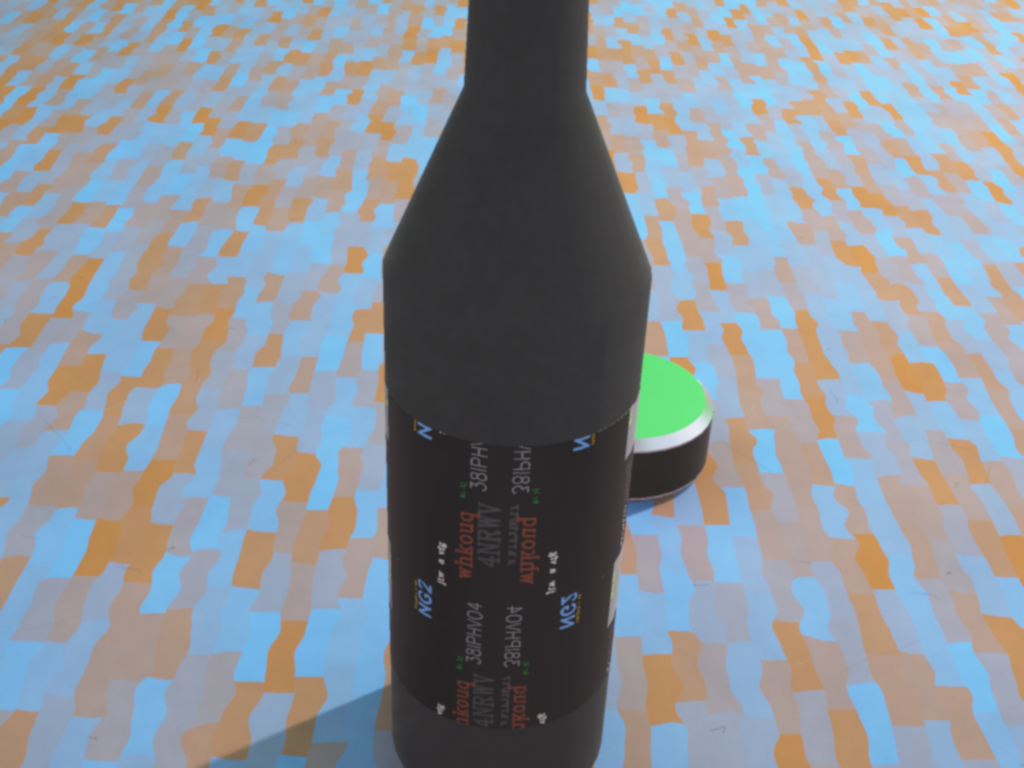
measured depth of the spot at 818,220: 84 cm
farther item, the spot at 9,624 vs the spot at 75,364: the spot at 75,364
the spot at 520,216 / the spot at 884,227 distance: 58 cm
